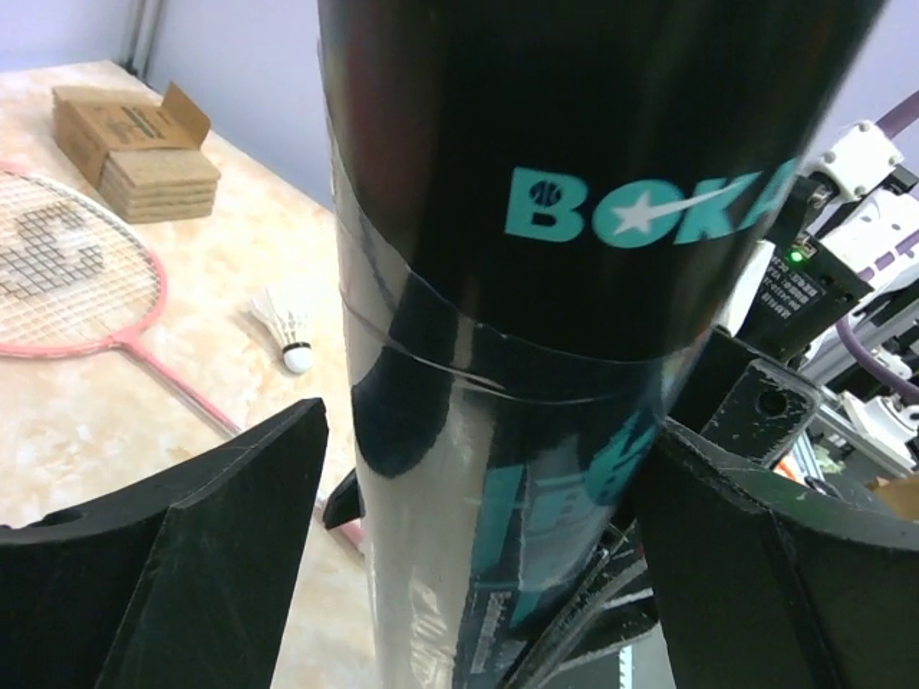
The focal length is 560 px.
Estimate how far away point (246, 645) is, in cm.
10.0
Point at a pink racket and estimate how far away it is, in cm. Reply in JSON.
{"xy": [84, 290], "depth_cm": 46.4}
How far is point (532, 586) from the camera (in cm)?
12.7
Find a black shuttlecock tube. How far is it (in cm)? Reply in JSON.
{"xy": [480, 283], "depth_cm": 7.5}
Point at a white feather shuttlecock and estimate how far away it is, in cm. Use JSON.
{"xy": [276, 305], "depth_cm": 52.3}
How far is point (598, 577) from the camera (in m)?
0.149
